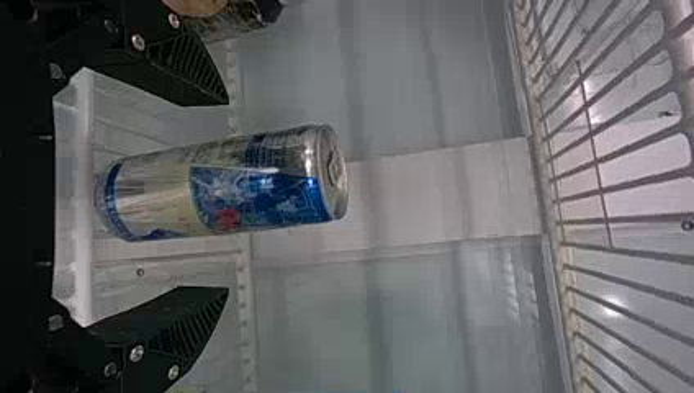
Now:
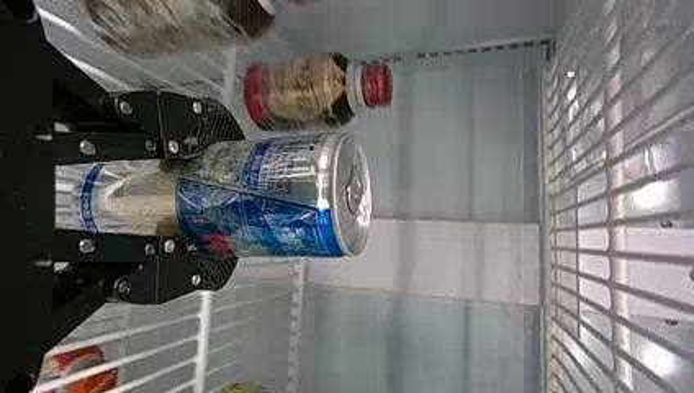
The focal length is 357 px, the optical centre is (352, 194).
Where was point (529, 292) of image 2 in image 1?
[526, 219]
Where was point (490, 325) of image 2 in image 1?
[485, 269]
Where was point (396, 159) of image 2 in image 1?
[347, 94]
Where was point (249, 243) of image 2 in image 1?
moved
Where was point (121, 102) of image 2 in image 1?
moved
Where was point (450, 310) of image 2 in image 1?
[435, 261]
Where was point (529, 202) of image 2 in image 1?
[508, 117]
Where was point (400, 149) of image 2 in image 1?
[349, 82]
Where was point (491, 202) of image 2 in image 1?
[465, 124]
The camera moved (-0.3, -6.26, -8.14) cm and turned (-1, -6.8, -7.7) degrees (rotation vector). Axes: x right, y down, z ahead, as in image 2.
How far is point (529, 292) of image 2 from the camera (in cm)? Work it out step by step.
Match in image 1: (526, 219)
Lens distortion: small
With the camera's turn undone = (526, 219) rotated by (1, 6.8, 7.7) degrees = (576, 242)
Shift in y = 242 - 292 = -50 px
Pixels from centre = 242 - 194 = 48 px
Depth = (focal length * move down - pixels from centre * move ahead) / shift = (357 * (-6.26) - 48 * (-8.14)) / (-50) = (-2234.82 - (-390.72)) / (-50) = -1844.1 / (-50) = 36.9 cm
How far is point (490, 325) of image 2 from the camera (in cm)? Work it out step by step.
Match in image 1: (485, 269)
Lens distortion: small
With the camera's turn undone = (485, 269) rotated by (1, 6.8, 7.7) degrees = (523, 287)
Shift in y = 287 - 325 = -38 px
Pixels from centre = 287 - 194 = 93 px
Depth = (focal length * move down - pixels from centre * move ahead) / shift = (357 * (-6.26) - 93 * (-8.14)) / (-38) = (-2234.82 - (-757.02)) / (-38) = -1477.8 / (-38) = 38.9 cm
